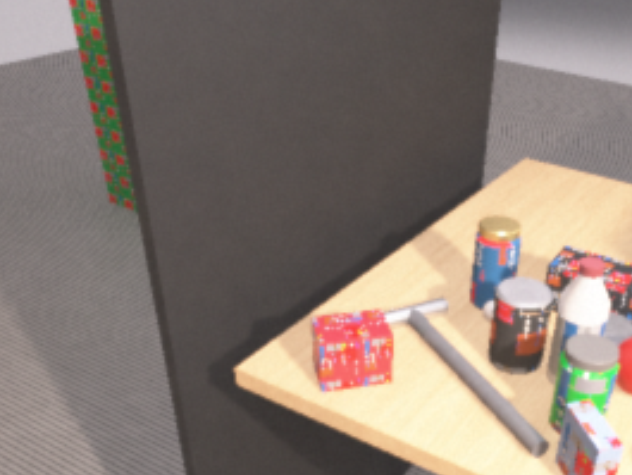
the hammer at (463, 371) camera range - 90.8 centimeters
point (199, 418) range from camera - 110.2 centimeters
point (199, 418) to point (480, 285) straight line - 45.6 centimeters
viewer distance to point (480, 285) - 105.3 centimeters
larger camera distance point (103, 416) or point (621, 325) - point (103, 416)
measured depth of point (626, 304) - 99.1 centimeters
sensor-to-point (559, 421) distance - 81.2 centimeters
